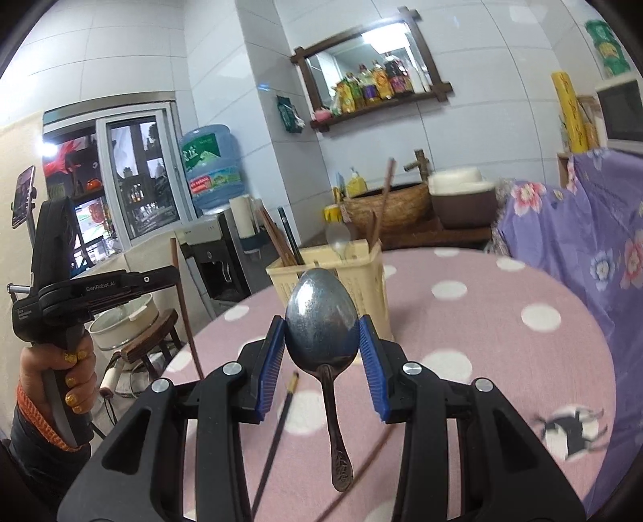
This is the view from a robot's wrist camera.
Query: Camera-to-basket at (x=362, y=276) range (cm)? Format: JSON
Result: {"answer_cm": 26.8}
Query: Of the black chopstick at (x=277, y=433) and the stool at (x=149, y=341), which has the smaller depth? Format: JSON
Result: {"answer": "black chopstick"}
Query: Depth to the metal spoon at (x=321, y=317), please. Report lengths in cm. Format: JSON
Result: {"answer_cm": 11.4}
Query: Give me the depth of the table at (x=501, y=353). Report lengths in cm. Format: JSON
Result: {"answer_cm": 24.2}
